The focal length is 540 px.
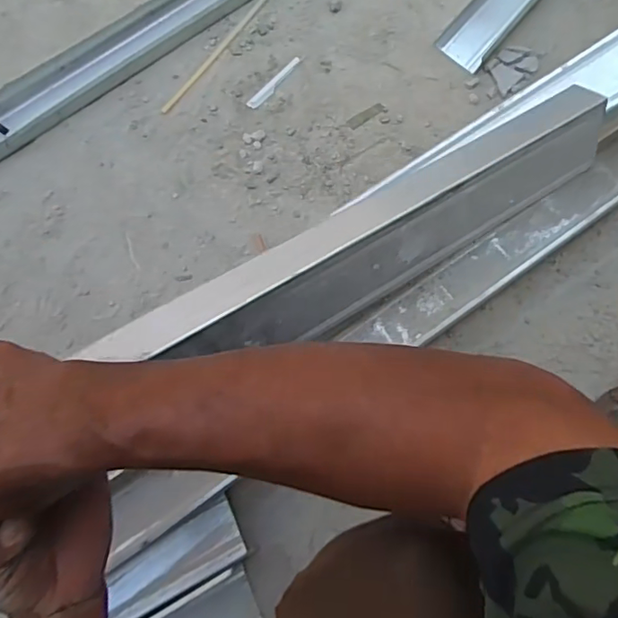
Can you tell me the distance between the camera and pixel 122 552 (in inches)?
23.43

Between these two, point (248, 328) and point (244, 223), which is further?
point (244, 223)

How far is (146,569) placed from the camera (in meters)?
0.61

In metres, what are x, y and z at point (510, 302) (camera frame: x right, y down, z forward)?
(0.253, -0.012, 0.681)

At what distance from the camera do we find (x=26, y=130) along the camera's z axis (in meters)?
0.72

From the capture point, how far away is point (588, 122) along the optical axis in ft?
1.40

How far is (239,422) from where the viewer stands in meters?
0.25

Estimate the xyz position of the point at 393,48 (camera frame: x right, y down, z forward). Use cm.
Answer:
(12.5, -38.4, 74.3)

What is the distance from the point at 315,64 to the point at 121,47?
0.29m

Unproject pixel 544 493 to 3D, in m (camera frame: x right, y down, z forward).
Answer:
(0.084, 0.063, 0.205)

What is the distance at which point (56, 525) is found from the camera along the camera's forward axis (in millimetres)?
386

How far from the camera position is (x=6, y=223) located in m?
0.71

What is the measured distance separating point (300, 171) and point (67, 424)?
52.3 centimetres

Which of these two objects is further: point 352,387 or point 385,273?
point 385,273

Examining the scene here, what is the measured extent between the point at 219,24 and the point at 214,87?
108 mm

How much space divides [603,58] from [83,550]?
0.64 metres

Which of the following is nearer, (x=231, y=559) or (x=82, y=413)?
(x=82, y=413)

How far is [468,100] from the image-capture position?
728mm

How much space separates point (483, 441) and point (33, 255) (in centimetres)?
65.3

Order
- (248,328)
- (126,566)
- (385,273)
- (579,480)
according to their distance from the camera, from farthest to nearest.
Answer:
(126,566), (385,273), (248,328), (579,480)

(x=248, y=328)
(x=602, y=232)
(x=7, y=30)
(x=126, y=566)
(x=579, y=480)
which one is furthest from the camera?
(x=7, y=30)

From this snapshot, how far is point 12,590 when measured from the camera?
0.37m

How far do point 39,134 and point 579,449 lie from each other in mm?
755
